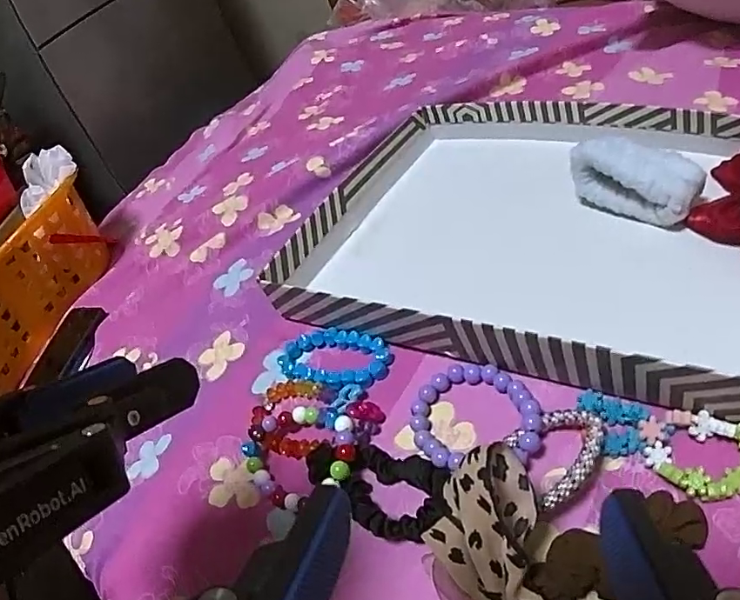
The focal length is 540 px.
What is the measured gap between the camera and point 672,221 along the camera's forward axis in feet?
0.914

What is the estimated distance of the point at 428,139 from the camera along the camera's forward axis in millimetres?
469

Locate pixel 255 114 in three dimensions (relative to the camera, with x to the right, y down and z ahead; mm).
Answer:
(-178, -278, 756)

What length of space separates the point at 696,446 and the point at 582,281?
4.77 inches

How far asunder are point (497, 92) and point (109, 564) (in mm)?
532

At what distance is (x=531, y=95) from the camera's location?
1.595 ft

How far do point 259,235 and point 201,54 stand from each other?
1.171m

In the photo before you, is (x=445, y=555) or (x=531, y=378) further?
(x=531, y=378)

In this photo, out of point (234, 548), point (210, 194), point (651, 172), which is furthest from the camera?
point (210, 194)

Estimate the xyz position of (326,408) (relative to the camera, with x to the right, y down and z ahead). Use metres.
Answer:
(-0.024, 0.058, 0.283)

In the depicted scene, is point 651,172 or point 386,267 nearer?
point 651,172

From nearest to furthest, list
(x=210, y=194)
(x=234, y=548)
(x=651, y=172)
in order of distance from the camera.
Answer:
(x=234, y=548) → (x=651, y=172) → (x=210, y=194)

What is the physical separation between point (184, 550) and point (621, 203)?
1.095ft

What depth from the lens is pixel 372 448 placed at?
0.255 m

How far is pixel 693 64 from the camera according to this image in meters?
0.439

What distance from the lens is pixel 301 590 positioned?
81mm

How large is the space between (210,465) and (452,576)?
18.0cm

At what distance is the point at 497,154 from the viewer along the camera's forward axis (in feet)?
1.363

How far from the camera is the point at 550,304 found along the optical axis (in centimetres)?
28.4

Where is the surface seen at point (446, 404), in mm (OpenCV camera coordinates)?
(39, 54, 268)

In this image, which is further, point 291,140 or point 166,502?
point 291,140

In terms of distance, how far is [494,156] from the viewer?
416 mm

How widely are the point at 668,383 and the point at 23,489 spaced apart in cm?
22.7
